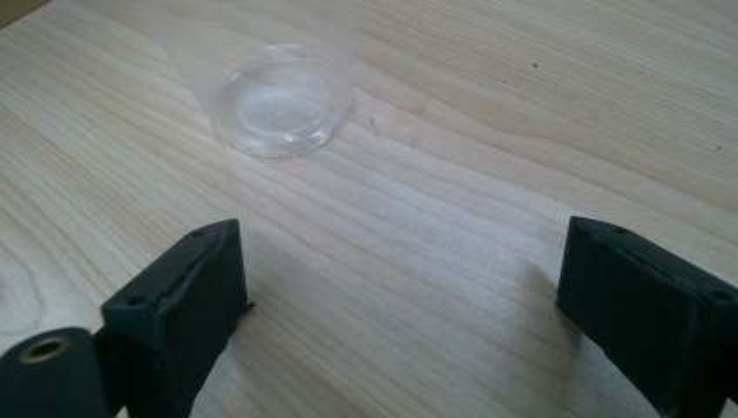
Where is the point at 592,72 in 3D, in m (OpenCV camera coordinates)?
(0.082, -0.050, 0.138)

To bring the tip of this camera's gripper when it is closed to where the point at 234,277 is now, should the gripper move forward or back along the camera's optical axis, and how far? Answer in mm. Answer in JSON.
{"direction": "back", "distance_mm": 32}

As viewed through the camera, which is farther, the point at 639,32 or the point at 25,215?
the point at 639,32

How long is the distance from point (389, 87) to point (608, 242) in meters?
0.089

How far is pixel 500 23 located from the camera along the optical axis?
0.497 feet

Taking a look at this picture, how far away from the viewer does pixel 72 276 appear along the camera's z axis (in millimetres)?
102

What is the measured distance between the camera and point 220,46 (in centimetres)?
14.3

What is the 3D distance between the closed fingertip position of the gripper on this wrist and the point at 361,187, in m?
0.017

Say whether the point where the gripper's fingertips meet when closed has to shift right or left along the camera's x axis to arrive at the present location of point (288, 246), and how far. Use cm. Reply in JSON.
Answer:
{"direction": "left", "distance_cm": 3.1}

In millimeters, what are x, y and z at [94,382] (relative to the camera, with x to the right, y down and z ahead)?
(-36, 23, 49)

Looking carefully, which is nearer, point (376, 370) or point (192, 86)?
point (376, 370)

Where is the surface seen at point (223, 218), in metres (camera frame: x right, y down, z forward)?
(-0.042, 0.003, 0.111)

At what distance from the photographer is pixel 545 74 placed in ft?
0.452

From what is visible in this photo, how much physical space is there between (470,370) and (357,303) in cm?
3.2

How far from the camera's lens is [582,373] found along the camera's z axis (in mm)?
90

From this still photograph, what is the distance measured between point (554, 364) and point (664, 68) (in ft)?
0.393

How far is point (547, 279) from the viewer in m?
0.101

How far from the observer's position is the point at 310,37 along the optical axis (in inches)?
5.58

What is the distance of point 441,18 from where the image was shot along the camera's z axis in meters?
0.153

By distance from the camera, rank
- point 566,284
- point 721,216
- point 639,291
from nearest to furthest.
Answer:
point 639,291, point 566,284, point 721,216

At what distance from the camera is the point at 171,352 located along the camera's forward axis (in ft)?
0.186

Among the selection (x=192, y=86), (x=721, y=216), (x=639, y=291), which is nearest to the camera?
(x=639, y=291)

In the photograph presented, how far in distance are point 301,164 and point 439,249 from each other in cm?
5.0

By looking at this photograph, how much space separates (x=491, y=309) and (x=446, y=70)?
87mm

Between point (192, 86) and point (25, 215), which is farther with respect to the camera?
point (192, 86)

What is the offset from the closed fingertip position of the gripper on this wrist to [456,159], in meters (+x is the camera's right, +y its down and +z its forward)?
(0.019, -0.022, 0.007)

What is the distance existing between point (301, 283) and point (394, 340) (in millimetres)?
28
